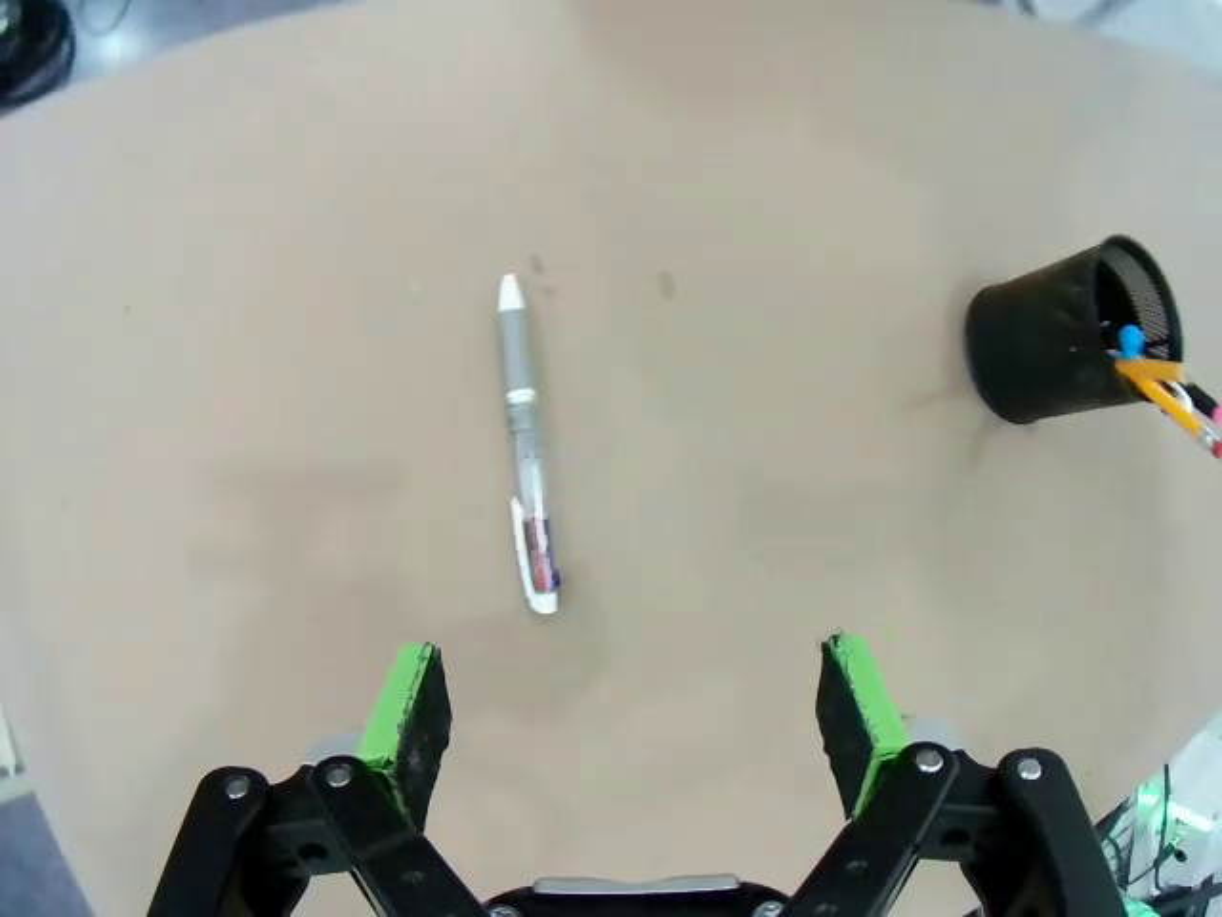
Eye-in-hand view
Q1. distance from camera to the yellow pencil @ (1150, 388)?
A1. About 236mm

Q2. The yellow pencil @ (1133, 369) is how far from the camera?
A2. About 239mm

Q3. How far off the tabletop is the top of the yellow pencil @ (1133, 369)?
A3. About 114mm

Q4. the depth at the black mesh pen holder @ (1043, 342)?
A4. About 278mm

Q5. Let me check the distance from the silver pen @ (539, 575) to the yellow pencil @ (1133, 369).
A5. About 274mm

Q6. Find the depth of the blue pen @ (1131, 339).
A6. About 224mm

